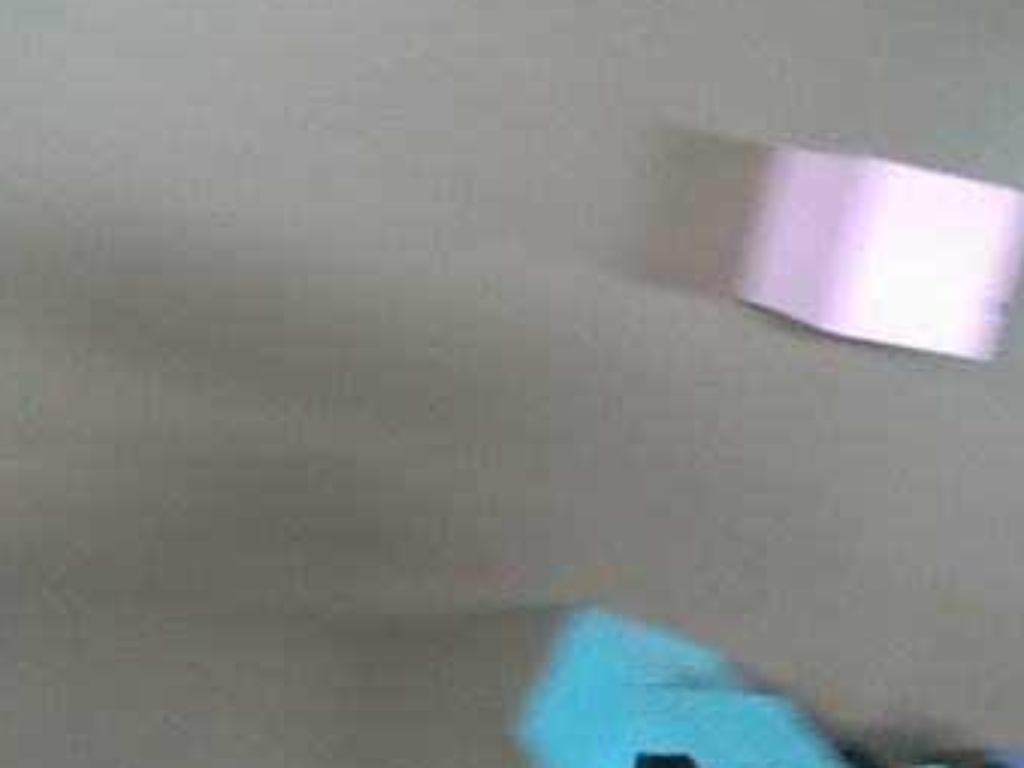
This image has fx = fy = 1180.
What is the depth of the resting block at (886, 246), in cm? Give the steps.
Real size ≈ 6.0 cm
Edge pixels: (865, 341), (906, 164)
Size in pixels = sqrt((906 - 865)^2 + (341 - 164)^2) = 182 px
Depth = focal length * real size / size in pixels = 1180 * 6.0 / 182 = 38.9 cm
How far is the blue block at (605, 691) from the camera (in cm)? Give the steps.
Real size ≈ 7.7 cm
Edge pixels: (526, 757), (673, 636)
Size in pixels = sqrt((673 - 526)^2 + (757 - 636)^2) = 190 px
Depth = focal length * real size / size in pixels = 1180 * 7.7 / 190 = 47.8 cm
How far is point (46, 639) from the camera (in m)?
0.443
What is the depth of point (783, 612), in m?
0.492
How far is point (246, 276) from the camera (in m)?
0.422
